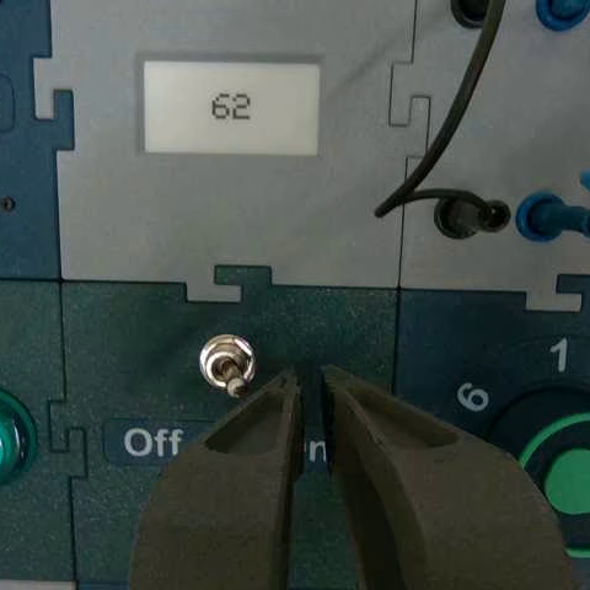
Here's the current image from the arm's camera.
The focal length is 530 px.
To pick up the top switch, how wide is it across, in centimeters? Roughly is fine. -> 2cm
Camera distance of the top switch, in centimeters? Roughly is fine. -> 16cm
